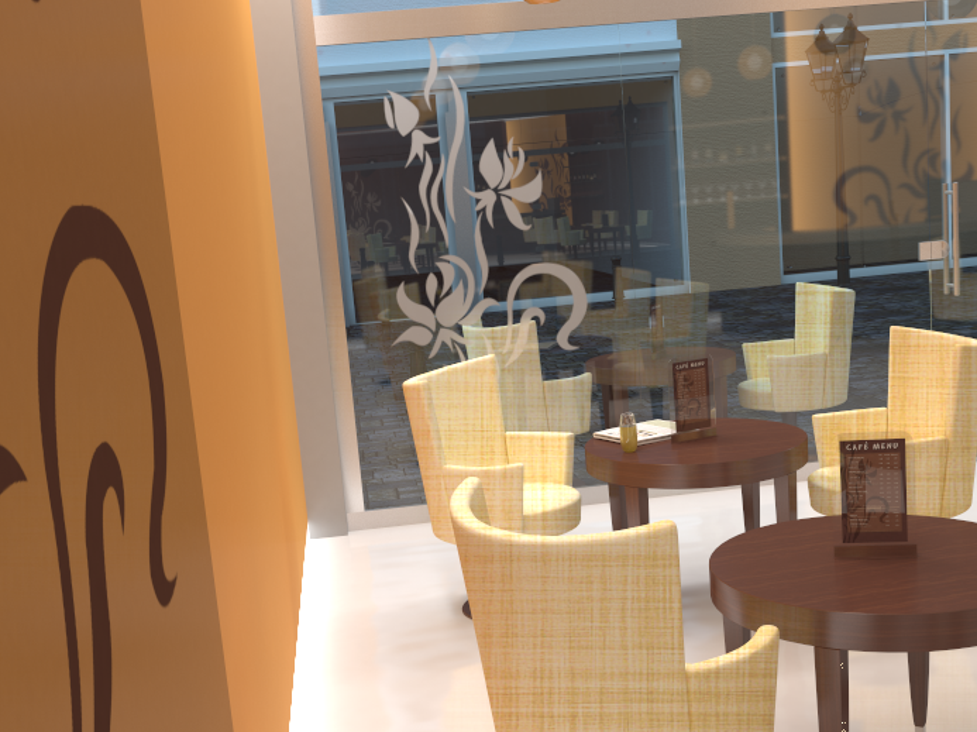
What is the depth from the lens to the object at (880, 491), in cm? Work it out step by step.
Edges: (875, 439), (875, 557)
Real size across the line of sight ≈ 30.9 cm
Apparent size = 557 - 439 = 118 px
Focal length ≈ 1250 px
Depth = focal length × real size / apparent size = 1250 × 30.9 / 118 = 327.3 cm
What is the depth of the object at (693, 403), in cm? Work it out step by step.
Edges: (691, 359), (693, 439)
Real size across the line of sight ≈ 31.6 cm
Apparent size = √((693 - 691)² + (439 - 359)²) = 80 px
Depth = focal length × real size / apparent size = 1250 × 31.6 / 80 = 493.8 cm
